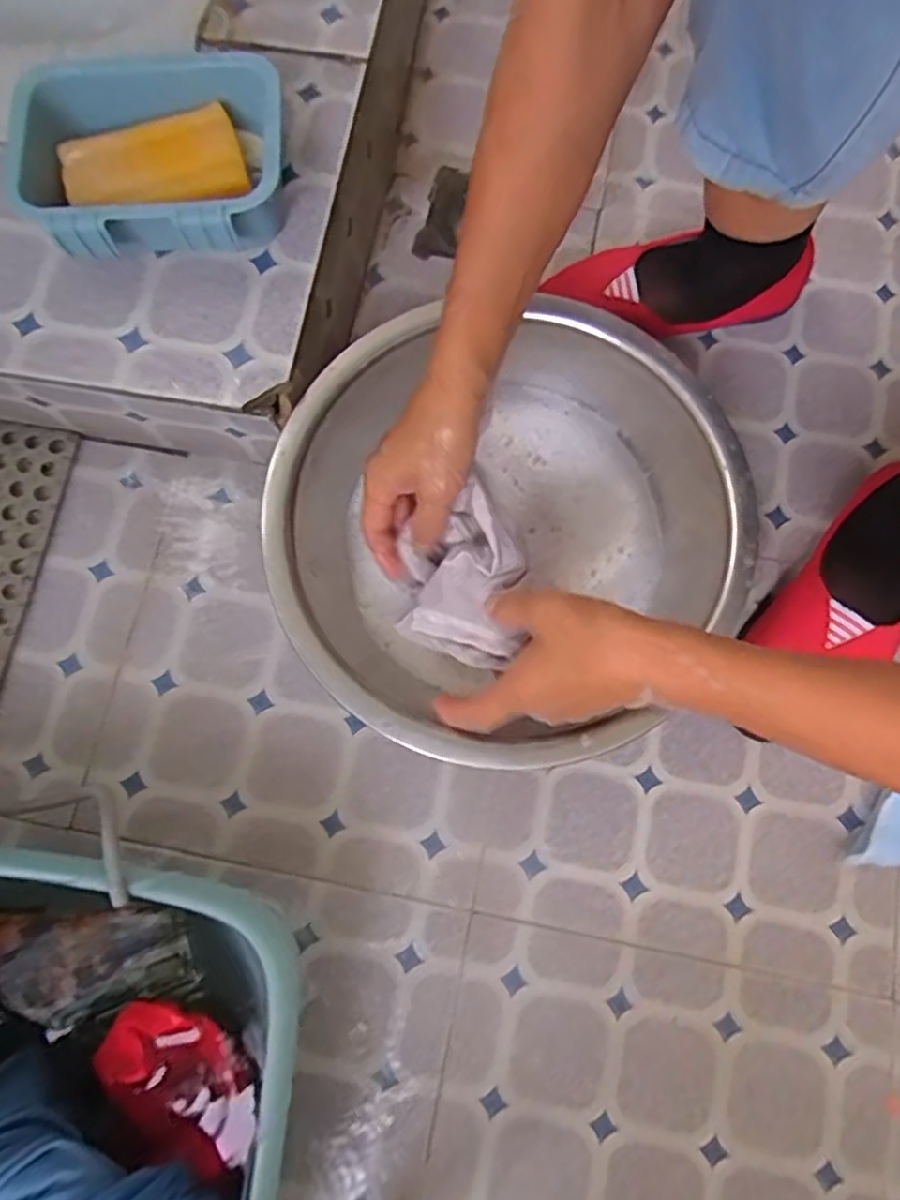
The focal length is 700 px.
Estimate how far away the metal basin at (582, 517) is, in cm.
51.8
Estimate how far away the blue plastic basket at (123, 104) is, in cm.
49.1
